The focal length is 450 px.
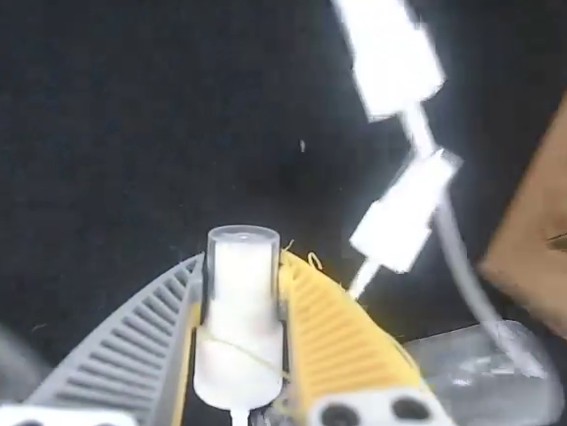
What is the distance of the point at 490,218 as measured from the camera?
0.191 meters

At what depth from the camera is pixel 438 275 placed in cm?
19.5

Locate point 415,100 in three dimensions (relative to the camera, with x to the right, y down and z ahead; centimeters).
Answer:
(4.9, -4.2, 16.7)

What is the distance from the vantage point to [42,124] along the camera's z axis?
0.140 m

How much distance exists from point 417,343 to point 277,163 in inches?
4.09

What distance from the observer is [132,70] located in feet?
0.461

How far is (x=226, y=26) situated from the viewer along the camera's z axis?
14.2 cm

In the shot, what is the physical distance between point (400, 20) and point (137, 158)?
10.3 cm

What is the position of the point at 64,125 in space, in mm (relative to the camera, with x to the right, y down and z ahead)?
(-71, -28, 141)

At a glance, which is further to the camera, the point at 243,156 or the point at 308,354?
the point at 243,156

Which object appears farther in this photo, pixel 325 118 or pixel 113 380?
pixel 325 118

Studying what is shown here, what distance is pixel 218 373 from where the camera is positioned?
12.4 centimetres

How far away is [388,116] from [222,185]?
2.63 inches

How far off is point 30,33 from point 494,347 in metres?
0.222

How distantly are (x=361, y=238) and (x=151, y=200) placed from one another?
83mm

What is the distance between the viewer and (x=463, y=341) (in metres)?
0.204

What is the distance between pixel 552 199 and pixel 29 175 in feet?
0.621

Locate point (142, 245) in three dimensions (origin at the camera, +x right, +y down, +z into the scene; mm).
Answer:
(-51, 12, 161)

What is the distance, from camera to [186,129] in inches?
5.92

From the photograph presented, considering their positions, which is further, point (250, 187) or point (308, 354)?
point (250, 187)

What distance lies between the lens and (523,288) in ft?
0.582
